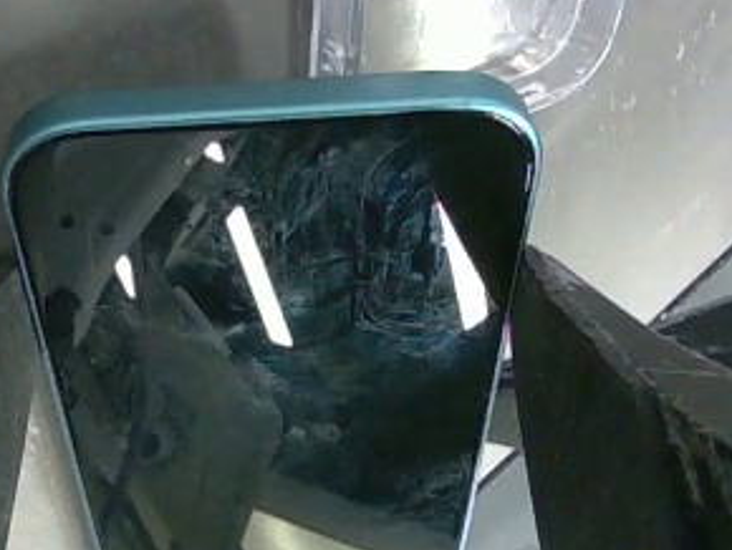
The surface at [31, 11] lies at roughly 4.9 in from the camera.
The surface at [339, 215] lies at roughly 5.3 in from the camera.
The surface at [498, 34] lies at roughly 7.7 in from the camera.
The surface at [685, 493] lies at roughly 3.5 in from the camera.
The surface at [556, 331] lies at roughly 4.9 in from the camera.
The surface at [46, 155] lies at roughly 4.8 in from the camera.
